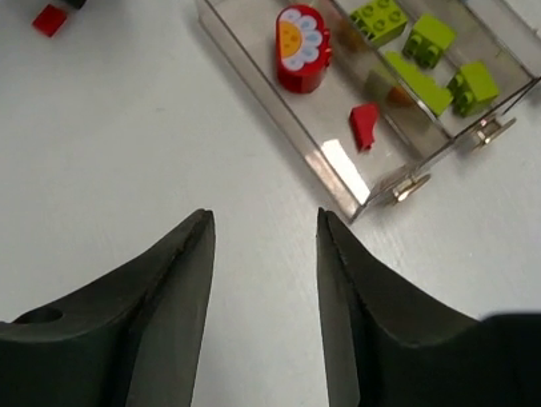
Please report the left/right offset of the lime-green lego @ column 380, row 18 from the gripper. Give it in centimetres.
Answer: right: 8.1 centimetres
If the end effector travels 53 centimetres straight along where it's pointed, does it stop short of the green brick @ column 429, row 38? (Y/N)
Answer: N
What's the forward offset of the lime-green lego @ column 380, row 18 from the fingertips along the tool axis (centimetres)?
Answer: 28.4 centimetres
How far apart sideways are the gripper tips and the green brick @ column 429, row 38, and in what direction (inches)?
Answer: right: 4.6 inches
